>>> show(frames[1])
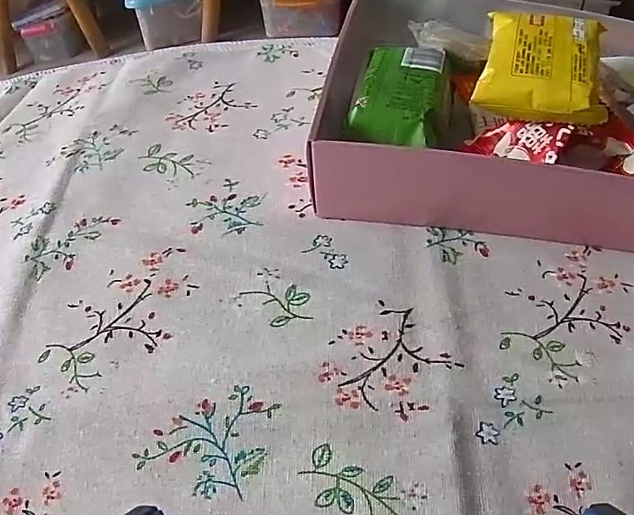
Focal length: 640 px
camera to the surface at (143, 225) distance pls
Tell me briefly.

That's 0.316 m.

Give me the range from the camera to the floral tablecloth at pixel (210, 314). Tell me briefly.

Its depth is about 0.272 m.

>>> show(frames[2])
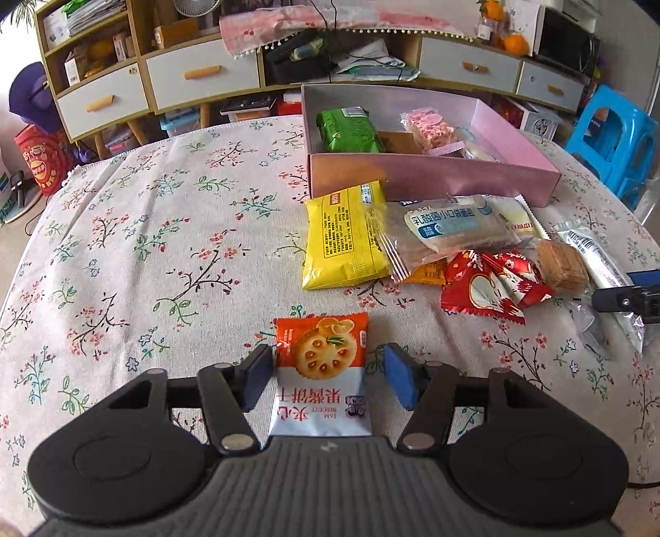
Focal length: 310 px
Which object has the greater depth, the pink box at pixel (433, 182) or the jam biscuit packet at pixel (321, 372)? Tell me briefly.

The pink box is the more distant one.

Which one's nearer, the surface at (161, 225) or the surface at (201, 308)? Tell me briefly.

That's the surface at (201, 308).

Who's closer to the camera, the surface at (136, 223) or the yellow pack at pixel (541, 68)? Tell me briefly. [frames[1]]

the yellow pack at pixel (541, 68)

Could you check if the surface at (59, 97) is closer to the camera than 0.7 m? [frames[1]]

yep

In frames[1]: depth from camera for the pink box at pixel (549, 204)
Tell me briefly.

Close to 0.277 m.

